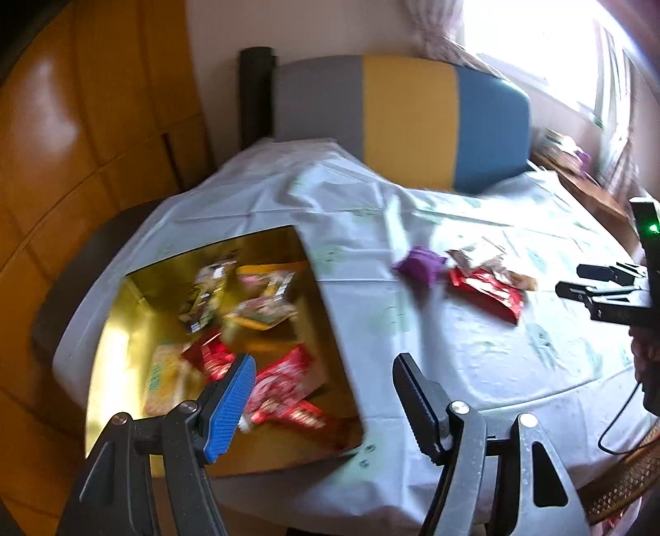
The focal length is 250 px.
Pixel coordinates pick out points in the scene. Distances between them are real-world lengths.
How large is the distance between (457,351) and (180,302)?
1.155ft

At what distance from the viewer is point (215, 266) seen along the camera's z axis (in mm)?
296

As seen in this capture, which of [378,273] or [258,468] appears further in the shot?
[378,273]

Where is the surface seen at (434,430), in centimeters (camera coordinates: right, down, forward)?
(3.4, 4.4, 6.4)

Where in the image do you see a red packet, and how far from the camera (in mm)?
[285,384], 206 mm

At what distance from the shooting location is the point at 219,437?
0.067 meters

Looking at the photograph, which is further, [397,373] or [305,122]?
[305,122]

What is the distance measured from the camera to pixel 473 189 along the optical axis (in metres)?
0.869

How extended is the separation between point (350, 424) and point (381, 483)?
0.061 meters

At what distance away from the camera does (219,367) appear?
0.209 m

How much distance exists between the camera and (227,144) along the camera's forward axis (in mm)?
1211

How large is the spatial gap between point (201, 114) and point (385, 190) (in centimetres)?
124.3

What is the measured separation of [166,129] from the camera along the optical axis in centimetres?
81.6

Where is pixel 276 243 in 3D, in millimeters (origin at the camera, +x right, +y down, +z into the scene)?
(-64, -59, 333)

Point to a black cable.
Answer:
(599,441)

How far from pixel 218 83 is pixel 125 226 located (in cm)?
100.5

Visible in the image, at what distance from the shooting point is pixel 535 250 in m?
0.346

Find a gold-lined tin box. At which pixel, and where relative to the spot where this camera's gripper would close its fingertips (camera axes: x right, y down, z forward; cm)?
[124,330], offset (-27.5, 2.4, 13.6)

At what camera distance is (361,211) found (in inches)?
16.41

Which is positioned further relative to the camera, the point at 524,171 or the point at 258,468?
the point at 524,171
